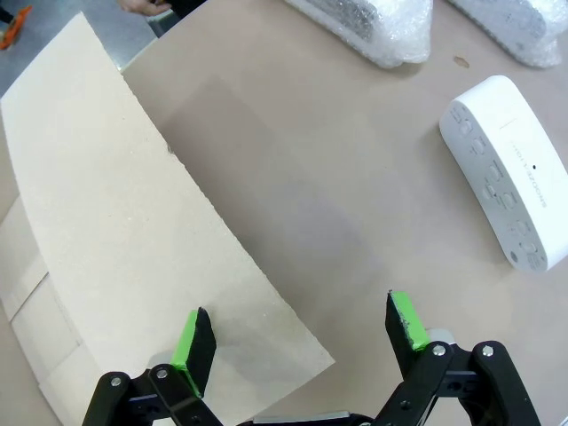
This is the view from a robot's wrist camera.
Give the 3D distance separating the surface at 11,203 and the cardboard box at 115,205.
32.0 centimetres
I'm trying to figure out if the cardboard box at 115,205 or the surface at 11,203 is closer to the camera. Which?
The cardboard box at 115,205
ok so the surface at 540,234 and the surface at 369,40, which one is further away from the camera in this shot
The surface at 369,40
